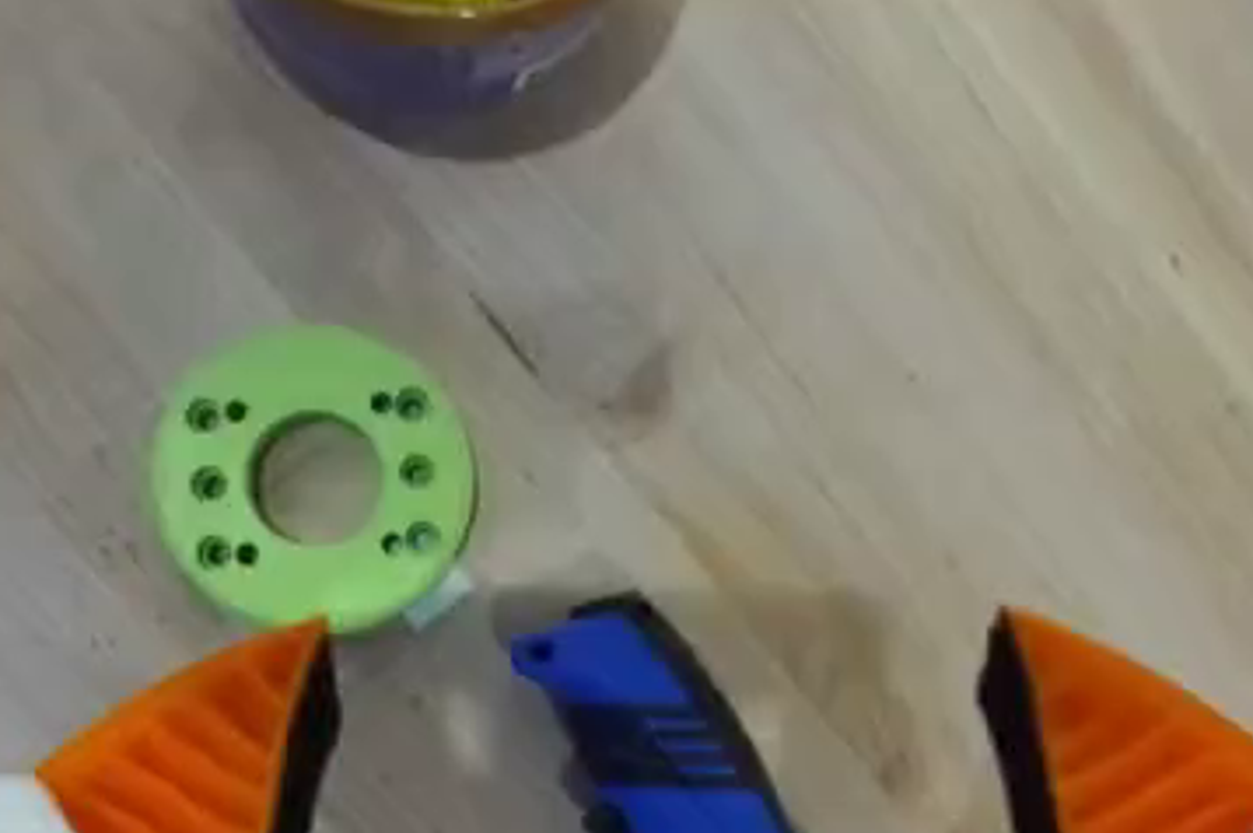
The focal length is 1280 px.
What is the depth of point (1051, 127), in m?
0.425
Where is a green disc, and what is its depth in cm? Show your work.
Pixel: (299, 372)
Endpoints: (152, 479), (474, 479)
Size in the image = 474 - 152 = 322 px
Real size ≈ 8.8 cm
Depth = focal length · real size / size in the image = 1280 · 8.8 / 322 = 35.0 cm
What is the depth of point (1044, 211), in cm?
42.4
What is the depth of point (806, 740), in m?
0.409
